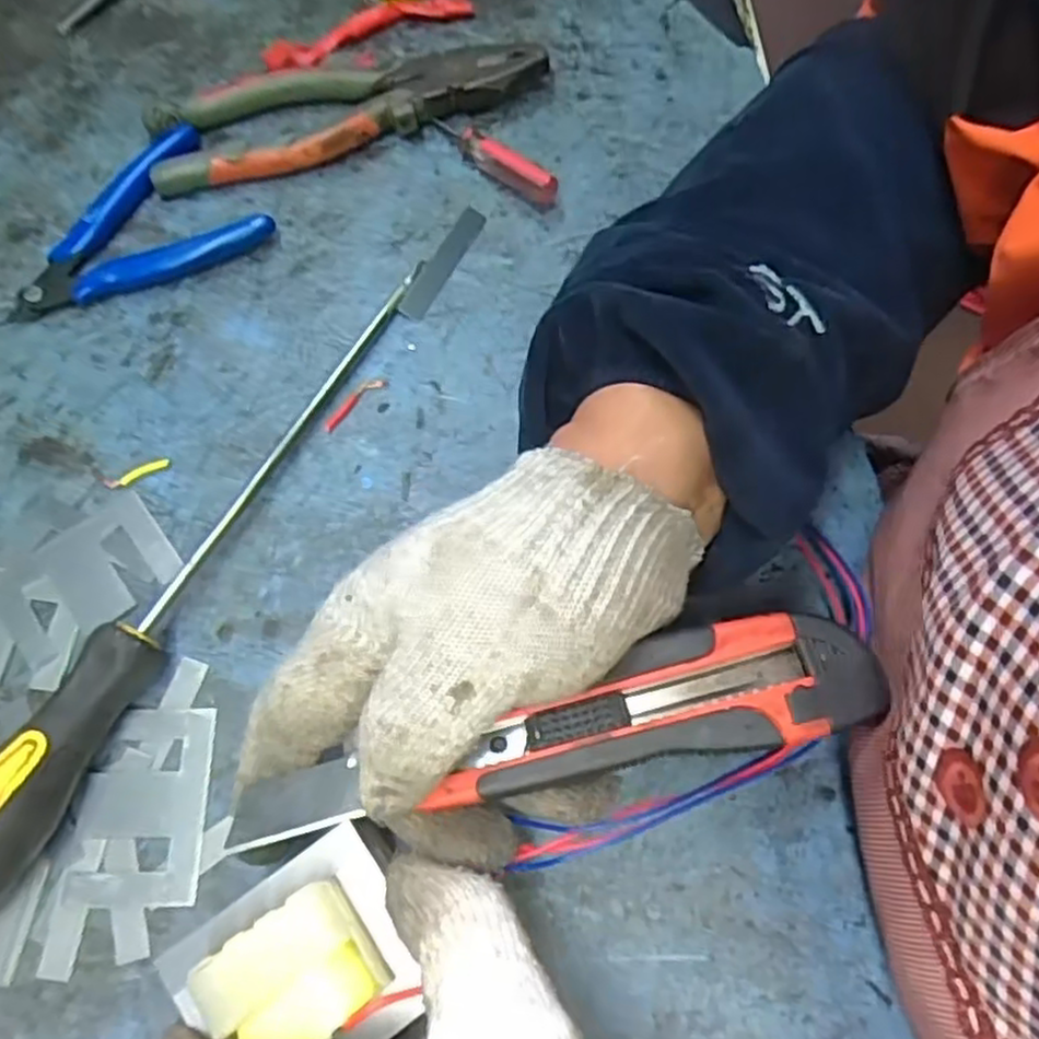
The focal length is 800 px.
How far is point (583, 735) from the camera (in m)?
0.24
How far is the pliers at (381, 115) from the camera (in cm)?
39.2
